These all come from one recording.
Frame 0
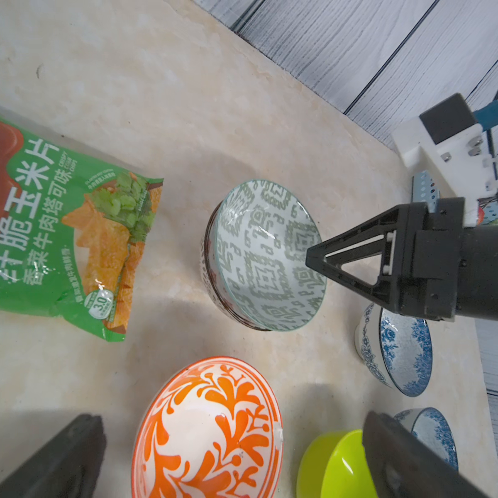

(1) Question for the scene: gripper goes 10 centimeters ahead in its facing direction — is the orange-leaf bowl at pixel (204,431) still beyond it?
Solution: nope
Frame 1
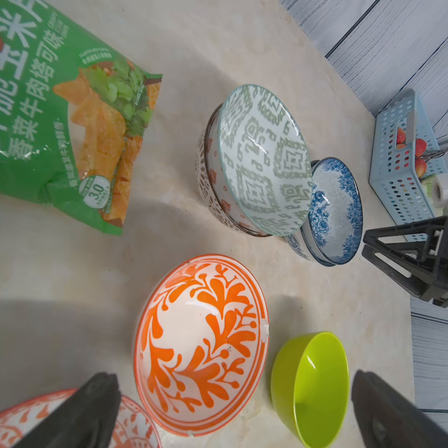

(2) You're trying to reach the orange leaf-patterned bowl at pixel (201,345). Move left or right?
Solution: The orange leaf-patterned bowl at pixel (201,345) lies to the gripper's left.
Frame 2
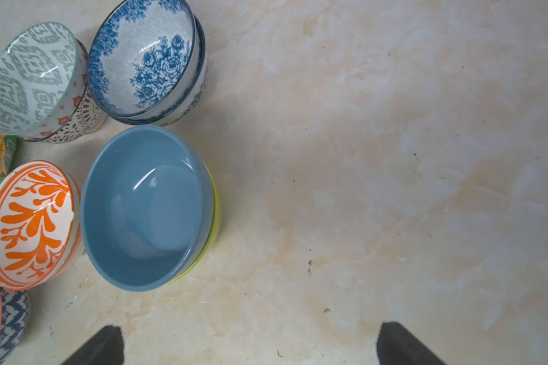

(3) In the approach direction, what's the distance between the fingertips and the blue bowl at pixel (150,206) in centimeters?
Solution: The fingertips would draw level with the blue bowl at pixel (150,206) after a forward move of 14.2 centimeters.
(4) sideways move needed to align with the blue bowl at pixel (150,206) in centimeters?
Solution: The left/right gap between the gripper fingers and the blue bowl at pixel (150,206) measures 9.1 centimeters left.
